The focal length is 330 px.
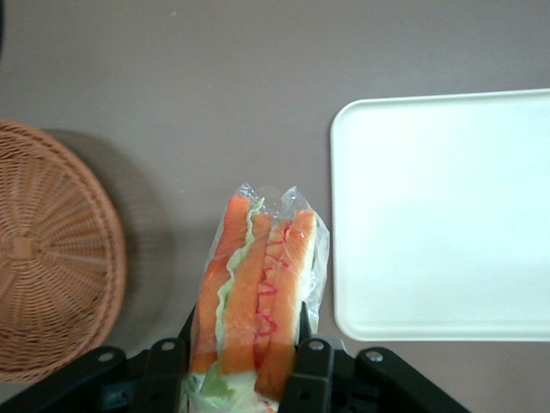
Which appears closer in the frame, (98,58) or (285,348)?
(285,348)

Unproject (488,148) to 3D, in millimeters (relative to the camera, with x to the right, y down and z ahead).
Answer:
(225, -67, 353)

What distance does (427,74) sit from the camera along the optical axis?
1.151 ft

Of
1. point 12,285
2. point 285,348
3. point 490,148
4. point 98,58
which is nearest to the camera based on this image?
point 285,348

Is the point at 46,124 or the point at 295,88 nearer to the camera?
the point at 295,88

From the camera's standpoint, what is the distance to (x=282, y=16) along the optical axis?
35.7cm

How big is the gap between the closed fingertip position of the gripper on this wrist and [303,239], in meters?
0.046

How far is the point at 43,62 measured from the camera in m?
0.385

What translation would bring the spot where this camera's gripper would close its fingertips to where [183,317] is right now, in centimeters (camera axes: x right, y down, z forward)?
(-10.2, 7.8, 24.2)

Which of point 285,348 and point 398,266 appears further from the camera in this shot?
point 398,266

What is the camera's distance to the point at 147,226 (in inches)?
15.60

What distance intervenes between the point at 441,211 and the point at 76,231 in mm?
416

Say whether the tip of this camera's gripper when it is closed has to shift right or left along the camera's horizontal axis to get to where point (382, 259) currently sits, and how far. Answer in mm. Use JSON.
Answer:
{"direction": "right", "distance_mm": 131}

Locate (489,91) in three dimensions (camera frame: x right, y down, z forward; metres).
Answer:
(0.223, -0.125, 0.347)

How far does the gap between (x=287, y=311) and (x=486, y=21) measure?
1.246 feet

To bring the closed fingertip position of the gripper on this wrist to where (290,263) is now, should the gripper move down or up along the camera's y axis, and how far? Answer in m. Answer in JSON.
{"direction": "up", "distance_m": 0.028}

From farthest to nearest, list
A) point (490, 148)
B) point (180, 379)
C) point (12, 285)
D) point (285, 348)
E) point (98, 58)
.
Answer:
point (12, 285)
point (98, 58)
point (490, 148)
point (285, 348)
point (180, 379)

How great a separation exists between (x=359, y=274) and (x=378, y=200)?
0.282 ft

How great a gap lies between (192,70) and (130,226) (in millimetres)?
196

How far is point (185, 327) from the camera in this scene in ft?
0.424

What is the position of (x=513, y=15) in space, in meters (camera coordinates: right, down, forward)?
(0.240, -0.198, 0.338)

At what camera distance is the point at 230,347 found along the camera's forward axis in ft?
0.378

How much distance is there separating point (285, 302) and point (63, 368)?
7.6 centimetres

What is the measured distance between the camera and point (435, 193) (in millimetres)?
362

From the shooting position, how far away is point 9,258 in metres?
0.400

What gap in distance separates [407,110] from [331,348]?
0.311 m

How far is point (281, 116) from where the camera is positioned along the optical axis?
369mm
